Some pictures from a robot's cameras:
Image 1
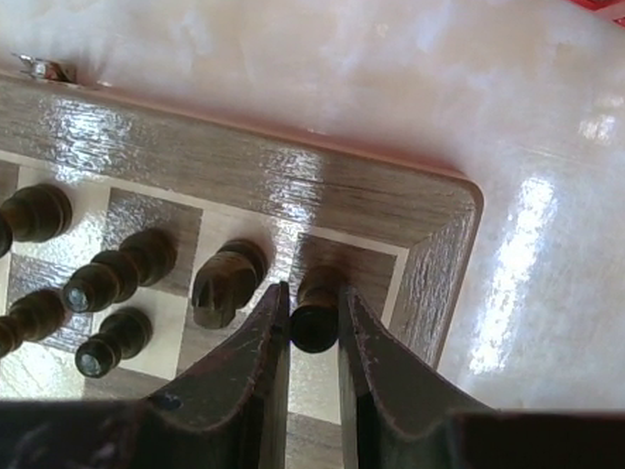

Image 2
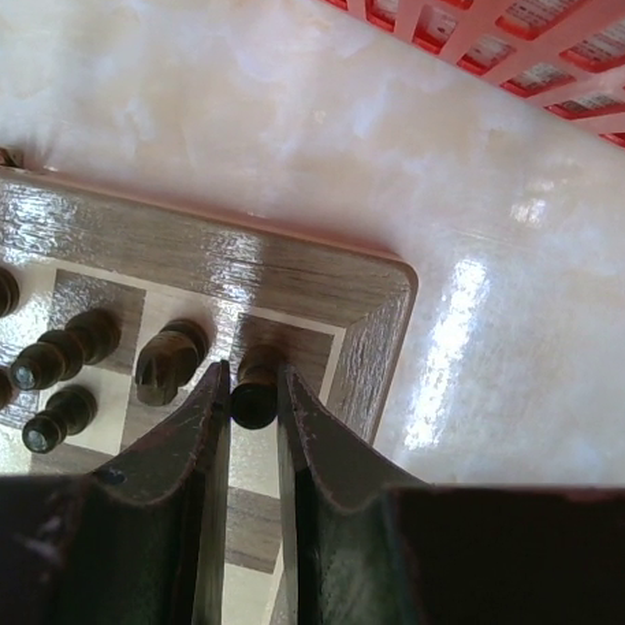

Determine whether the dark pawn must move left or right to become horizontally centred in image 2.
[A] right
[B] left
A
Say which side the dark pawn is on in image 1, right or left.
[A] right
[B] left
B
